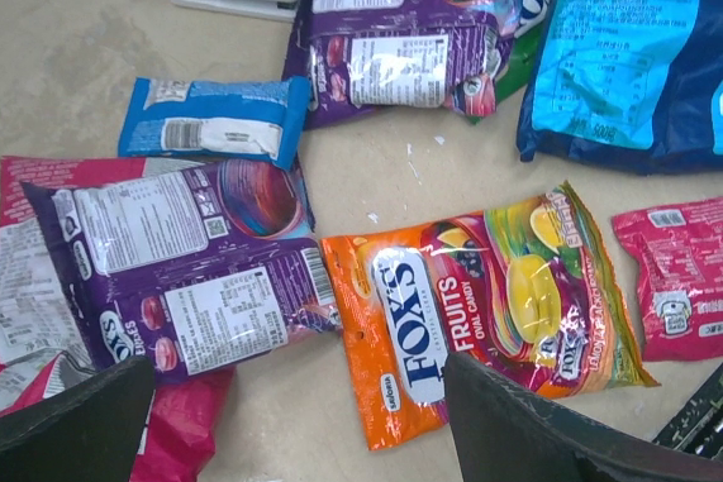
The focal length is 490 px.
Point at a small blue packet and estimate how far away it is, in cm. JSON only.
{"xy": [251, 120], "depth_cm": 31.3}
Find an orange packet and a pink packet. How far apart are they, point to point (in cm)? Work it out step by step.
Orange packet: at (510, 285), depth ≈ 29.6 cm
Pink packet: at (674, 241), depth ≈ 31.3 cm
Gap across the image ≈ 11.6 cm
Depth gap = 31.3 - 29.6 = 1.7 cm
Straight-line distance = √(gap across the image² + depth gap²) = √(11.6² + 1.7²) = 11.7 cm
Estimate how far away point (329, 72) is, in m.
0.324
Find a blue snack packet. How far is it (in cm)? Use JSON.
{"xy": [626, 89], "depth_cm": 29.2}
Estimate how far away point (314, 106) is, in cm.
33.2
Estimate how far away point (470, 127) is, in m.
0.340
